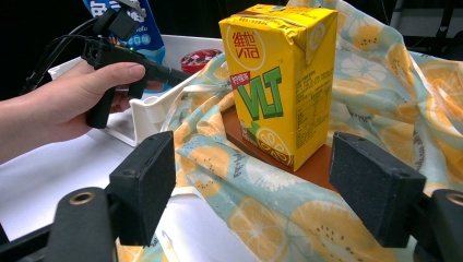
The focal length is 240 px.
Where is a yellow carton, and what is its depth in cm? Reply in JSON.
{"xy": [279, 38], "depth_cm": 12.6}
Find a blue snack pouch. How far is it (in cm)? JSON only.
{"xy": [145, 42], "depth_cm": 38.7}
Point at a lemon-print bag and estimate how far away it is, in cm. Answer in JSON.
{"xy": [292, 219], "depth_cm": 12.6}
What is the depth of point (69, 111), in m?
0.27
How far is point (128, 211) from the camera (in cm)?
6.7
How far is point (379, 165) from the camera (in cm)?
7.1
